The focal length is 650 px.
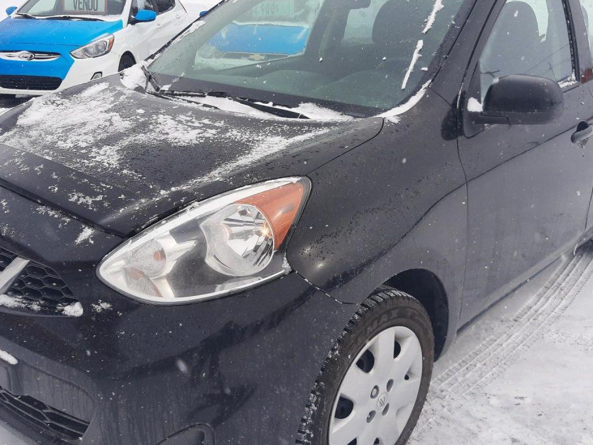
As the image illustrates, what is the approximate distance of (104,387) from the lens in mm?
1646

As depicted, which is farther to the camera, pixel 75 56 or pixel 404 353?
pixel 75 56

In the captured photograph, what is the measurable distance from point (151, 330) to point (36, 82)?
6.83 meters

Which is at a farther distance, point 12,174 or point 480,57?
point 480,57

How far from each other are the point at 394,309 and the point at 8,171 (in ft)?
4.23

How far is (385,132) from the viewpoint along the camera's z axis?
6.99ft

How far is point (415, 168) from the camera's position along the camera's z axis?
6.90 feet

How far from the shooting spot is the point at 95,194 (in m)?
1.86

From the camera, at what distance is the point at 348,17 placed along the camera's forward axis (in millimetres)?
2948

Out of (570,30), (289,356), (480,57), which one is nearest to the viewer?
(289,356)

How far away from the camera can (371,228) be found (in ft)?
6.33

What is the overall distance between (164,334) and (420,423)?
1.27 meters

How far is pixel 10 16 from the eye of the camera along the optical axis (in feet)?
28.8

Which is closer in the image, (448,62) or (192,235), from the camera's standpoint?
(192,235)

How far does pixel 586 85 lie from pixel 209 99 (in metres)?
1.76

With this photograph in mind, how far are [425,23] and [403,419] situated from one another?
1.49 metres

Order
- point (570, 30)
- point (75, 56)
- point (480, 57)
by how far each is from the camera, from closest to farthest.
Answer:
point (480, 57), point (570, 30), point (75, 56)

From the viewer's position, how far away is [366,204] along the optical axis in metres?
1.94

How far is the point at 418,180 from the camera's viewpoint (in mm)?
2096

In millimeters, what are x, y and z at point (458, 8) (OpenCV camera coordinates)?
(624, -827, 2514)

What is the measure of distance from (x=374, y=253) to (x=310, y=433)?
1.79 ft

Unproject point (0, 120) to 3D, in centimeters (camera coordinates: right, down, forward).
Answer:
(-117, -41, 261)

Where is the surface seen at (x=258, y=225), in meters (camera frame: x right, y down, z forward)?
(-0.10, 0.01, 1.77)
